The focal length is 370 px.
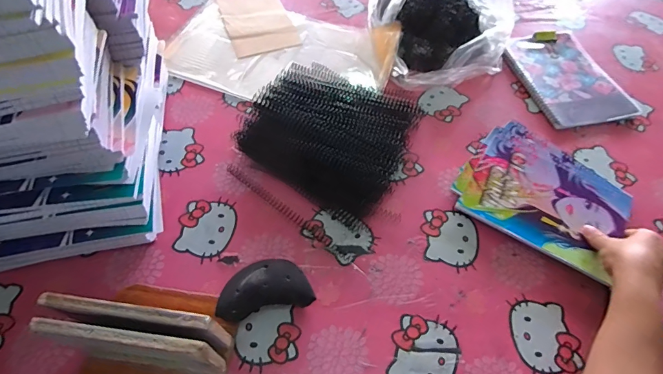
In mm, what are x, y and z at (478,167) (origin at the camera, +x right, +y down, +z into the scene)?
(210, -27, 534)

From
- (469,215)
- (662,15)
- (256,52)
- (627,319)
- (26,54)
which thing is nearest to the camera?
(26,54)

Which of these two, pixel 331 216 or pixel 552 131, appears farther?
pixel 552 131

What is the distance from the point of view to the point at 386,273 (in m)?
0.464

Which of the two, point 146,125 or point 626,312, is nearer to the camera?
point 626,312

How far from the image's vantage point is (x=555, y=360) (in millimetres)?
416

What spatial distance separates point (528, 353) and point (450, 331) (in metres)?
0.086

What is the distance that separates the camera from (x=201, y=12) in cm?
73.7

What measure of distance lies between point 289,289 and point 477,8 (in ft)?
2.027

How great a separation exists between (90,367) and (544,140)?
666 mm

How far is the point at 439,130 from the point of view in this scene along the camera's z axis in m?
0.595

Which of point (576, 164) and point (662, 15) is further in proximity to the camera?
point (662, 15)

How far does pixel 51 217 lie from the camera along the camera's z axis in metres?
0.396

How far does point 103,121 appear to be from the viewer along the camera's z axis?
39.6 centimetres

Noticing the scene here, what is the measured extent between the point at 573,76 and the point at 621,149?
16.0 cm

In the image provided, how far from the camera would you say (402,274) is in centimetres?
46.4

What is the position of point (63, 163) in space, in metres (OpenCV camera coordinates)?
(-0.273, -0.024, 0.381)

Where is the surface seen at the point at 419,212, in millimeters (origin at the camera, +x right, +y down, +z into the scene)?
(121, 35, 512)

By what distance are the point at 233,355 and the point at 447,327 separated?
244 mm

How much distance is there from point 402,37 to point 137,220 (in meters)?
0.528

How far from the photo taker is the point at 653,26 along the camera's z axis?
772 millimetres

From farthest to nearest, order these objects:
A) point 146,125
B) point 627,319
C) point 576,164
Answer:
point 576,164, point 146,125, point 627,319

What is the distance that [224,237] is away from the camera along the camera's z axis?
0.485 metres
